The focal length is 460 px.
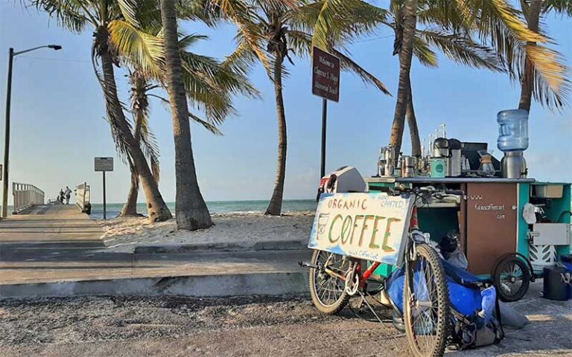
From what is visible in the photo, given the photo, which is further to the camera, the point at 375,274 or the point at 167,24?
the point at 167,24

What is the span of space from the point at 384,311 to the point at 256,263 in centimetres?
270

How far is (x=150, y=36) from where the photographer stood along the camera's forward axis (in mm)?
11477

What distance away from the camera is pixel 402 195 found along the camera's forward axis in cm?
420

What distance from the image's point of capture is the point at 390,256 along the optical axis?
4.05 m

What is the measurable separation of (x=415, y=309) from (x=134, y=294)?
11.3 feet

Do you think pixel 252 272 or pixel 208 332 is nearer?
pixel 208 332

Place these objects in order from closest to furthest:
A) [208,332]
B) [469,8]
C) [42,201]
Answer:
1. [208,332]
2. [469,8]
3. [42,201]

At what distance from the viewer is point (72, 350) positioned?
3867 mm

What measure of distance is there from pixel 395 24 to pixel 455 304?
13.4 meters

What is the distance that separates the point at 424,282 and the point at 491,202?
86.7 inches

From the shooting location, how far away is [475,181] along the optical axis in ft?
17.9

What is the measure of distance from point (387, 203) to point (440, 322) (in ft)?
3.95

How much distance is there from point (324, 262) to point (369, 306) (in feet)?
2.86

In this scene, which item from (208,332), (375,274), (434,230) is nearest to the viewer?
(208,332)

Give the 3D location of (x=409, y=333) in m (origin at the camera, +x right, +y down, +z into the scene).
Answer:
(1.01, 1.27, 3.80)

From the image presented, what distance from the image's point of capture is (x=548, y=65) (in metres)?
9.11

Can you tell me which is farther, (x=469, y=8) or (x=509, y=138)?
(x=469, y=8)

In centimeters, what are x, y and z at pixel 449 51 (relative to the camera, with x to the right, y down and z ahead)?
(593, -461, 1684)

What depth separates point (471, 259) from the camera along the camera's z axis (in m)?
5.55

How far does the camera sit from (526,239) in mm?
5633

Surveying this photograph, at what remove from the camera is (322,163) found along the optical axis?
27.6 ft

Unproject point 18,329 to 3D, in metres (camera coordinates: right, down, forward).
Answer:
(-2.52, 1.43, 4.38)
